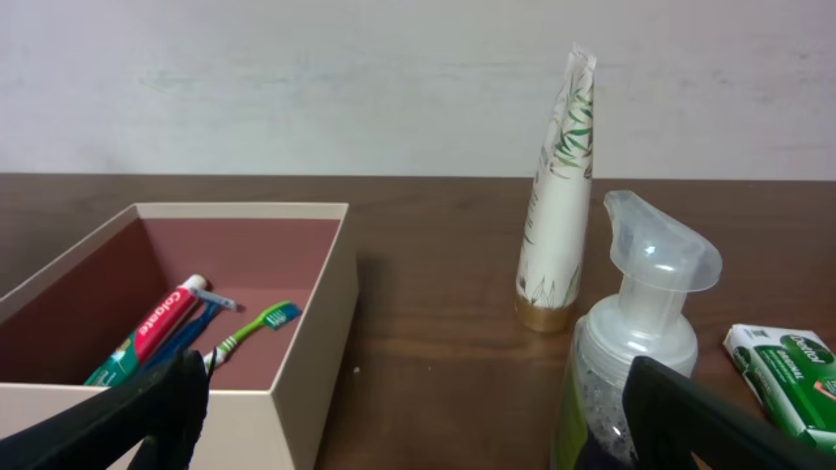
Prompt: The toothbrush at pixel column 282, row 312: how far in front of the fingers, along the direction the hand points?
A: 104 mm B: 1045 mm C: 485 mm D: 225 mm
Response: D

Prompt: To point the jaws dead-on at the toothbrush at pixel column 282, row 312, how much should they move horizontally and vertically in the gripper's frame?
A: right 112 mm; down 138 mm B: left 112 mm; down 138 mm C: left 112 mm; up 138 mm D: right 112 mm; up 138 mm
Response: B

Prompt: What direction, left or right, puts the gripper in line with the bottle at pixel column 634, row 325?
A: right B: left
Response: A

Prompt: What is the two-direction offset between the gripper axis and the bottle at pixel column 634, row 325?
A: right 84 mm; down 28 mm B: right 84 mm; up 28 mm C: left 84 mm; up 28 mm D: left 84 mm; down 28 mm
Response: A

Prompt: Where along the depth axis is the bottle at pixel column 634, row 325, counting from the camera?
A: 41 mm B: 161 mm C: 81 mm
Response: B

